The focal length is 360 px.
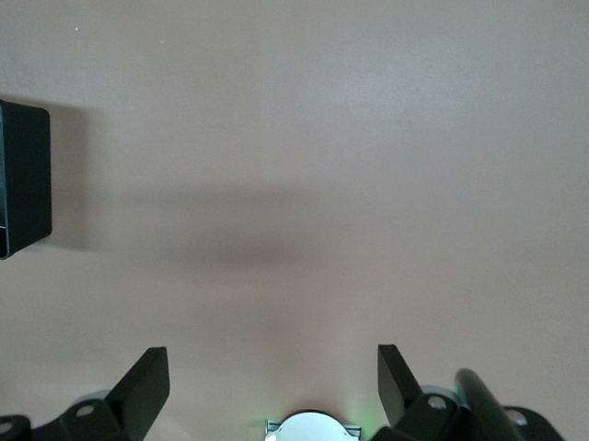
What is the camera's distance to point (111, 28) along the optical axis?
553 millimetres

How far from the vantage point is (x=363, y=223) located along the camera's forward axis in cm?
59.6

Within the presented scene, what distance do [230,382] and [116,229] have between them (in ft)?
1.20

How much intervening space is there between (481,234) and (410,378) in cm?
53.7

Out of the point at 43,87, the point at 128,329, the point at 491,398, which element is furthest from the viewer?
the point at 128,329

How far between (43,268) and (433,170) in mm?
725

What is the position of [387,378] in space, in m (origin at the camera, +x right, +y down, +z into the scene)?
(0.034, 0.059, 0.133)

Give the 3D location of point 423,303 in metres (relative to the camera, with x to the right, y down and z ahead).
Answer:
(0.222, 0.143, 0.621)

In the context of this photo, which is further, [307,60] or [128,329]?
[128,329]

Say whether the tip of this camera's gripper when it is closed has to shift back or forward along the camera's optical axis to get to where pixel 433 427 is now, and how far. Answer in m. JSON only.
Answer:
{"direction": "back", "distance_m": 0.069}

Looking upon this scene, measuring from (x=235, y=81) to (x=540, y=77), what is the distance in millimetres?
458

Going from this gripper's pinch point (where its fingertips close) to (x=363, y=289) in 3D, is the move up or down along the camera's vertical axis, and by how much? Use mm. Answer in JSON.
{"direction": "down", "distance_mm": 59}

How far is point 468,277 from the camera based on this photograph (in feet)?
1.98

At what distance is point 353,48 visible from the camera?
1.746ft

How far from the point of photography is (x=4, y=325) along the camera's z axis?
70.8cm

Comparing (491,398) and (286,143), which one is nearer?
(491,398)

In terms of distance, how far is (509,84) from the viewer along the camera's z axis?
0.53 m

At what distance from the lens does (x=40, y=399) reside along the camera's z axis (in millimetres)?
745

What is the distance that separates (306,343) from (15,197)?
0.53 metres

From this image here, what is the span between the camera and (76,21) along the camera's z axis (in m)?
0.56

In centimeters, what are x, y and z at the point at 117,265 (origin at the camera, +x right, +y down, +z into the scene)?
(-33.2, 8.2, 65.4)

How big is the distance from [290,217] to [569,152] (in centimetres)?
44.5

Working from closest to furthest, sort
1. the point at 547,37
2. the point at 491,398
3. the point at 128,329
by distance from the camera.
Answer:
the point at 491,398
the point at 547,37
the point at 128,329

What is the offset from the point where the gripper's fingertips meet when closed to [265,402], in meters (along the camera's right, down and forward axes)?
(-0.051, 0.299, 0.537)

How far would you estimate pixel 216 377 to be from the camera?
0.69 metres

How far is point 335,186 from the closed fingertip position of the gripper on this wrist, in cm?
44.3
